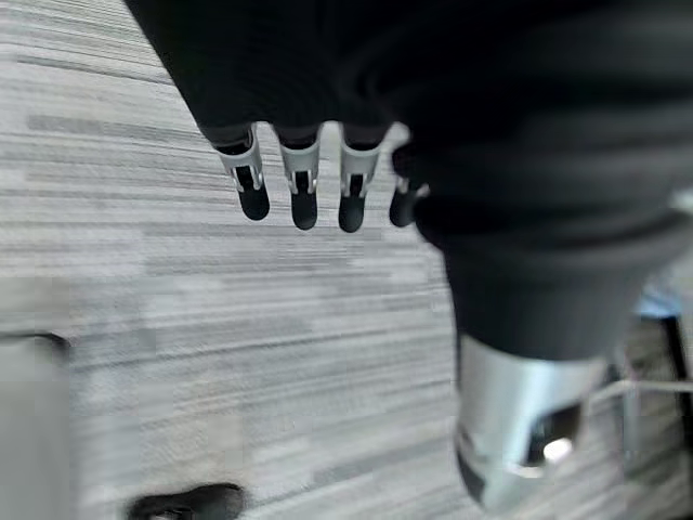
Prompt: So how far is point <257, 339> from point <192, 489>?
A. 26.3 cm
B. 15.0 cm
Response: A. 26.3 cm

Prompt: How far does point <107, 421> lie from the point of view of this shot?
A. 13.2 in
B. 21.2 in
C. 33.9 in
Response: B. 21.2 in

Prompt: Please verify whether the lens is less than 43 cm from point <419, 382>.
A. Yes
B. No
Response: B. No

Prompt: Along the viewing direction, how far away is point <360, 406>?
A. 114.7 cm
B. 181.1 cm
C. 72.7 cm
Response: C. 72.7 cm

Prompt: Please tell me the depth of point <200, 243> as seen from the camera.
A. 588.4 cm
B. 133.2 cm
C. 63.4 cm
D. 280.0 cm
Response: C. 63.4 cm

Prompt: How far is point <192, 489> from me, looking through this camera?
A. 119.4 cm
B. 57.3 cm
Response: B. 57.3 cm

